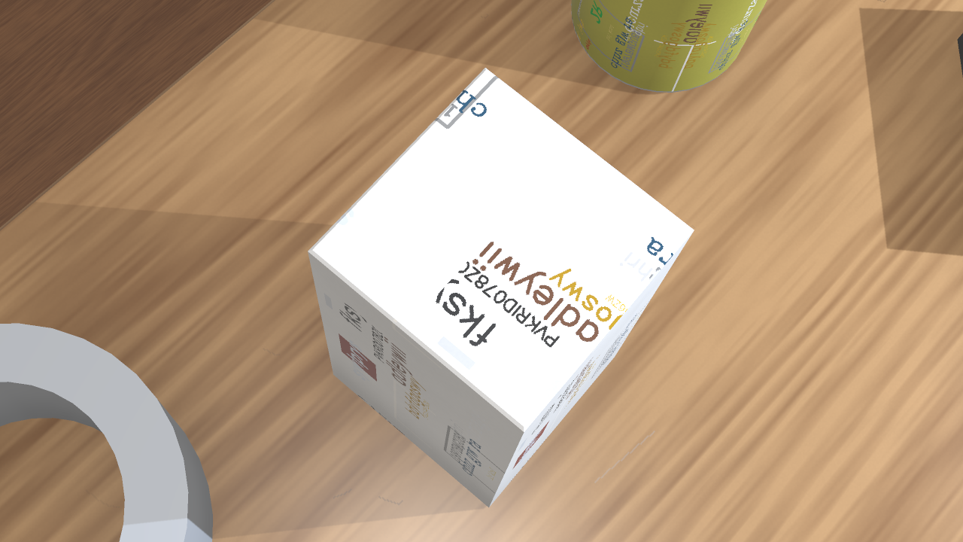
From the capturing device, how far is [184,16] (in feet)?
4.22

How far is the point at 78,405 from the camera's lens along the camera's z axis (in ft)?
1.15

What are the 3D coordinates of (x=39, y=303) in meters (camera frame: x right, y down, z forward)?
(-0.147, 0.011, 0.407)

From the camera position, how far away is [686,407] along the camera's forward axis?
0.41m

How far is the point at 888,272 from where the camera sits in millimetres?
430

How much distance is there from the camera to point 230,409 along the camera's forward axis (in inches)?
15.73

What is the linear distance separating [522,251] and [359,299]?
0.04 meters

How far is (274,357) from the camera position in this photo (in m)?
0.41

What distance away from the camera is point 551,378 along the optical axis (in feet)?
0.94

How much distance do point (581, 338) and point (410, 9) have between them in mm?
205

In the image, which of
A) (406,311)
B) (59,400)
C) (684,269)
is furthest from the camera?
(684,269)

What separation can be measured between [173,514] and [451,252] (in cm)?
11.6

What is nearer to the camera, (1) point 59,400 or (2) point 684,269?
(1) point 59,400

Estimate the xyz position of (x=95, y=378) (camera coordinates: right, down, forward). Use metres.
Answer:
(-0.111, 0.031, 0.352)

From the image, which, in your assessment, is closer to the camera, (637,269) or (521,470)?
(637,269)

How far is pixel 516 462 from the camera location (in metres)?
0.35

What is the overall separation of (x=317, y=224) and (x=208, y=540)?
0.11 meters
